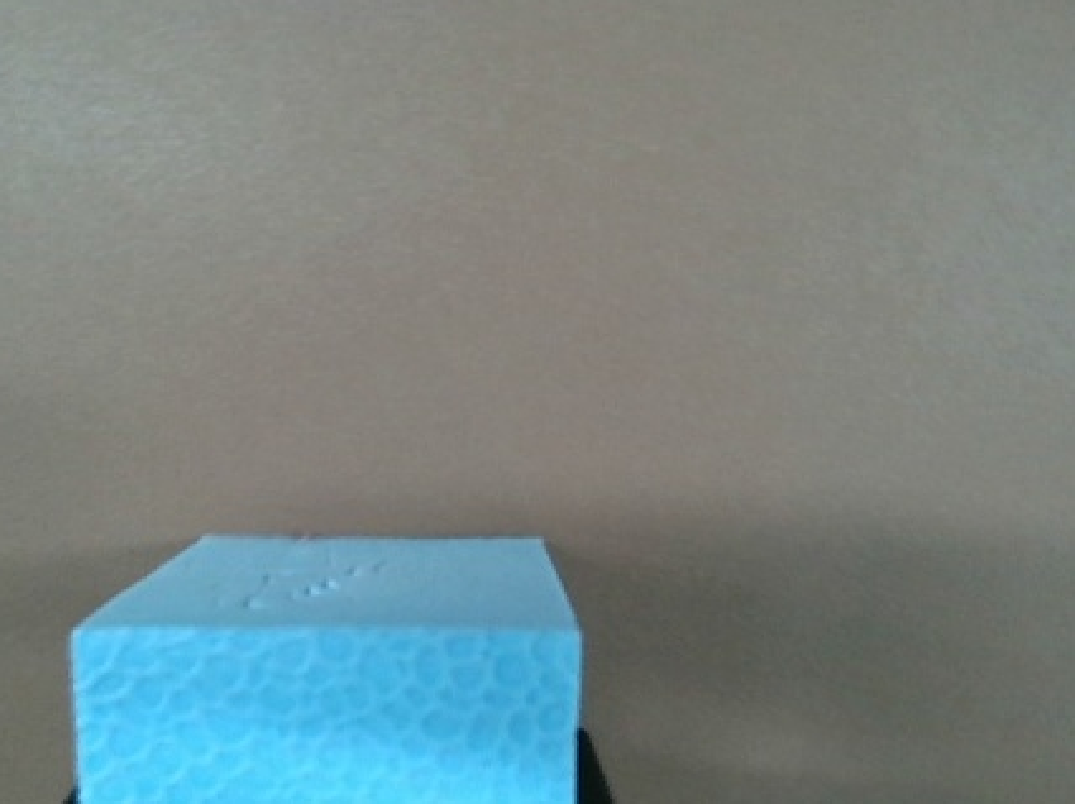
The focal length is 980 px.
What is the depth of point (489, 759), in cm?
11.3
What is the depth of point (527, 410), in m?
0.168
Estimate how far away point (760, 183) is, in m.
0.165
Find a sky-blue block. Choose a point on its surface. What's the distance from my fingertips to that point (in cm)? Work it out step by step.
Where the fingertips would meet: at (359, 774), depth ≈ 16.4 cm
Sky-blue block: at (325, 724), depth ≈ 11.2 cm
Ahead = object depth - fingertip depth = 11.2 - 16.4 = -5.2 cm
Right of the fingertips ≈ 0.0 cm
Down from the fingertips ≈ -2.5 cm
Straight-line distance = √(ahead² + right² + down²) = √((-5.2)² + 0.0² + (-2.5)²) = 5.8 cm
